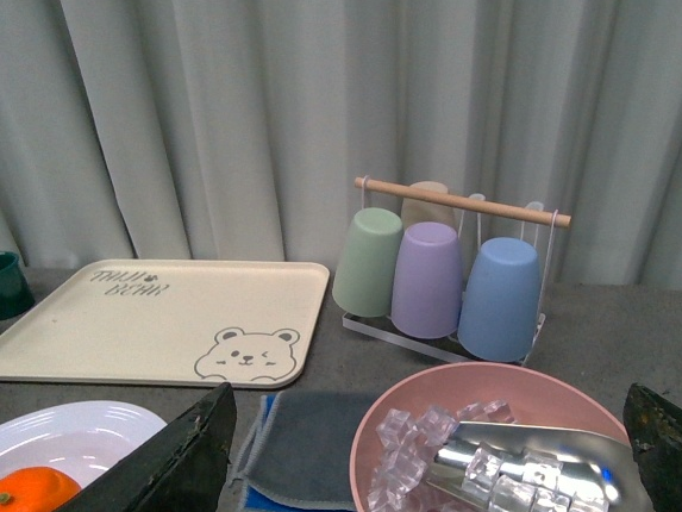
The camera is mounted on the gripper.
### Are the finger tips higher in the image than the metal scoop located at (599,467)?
Yes.

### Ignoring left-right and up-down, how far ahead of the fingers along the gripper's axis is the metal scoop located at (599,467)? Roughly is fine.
13 cm in the pointing direction.

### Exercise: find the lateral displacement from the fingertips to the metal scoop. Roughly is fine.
13 cm right, roughly.

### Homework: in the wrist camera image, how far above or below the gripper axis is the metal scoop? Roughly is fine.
It's 18 cm down.

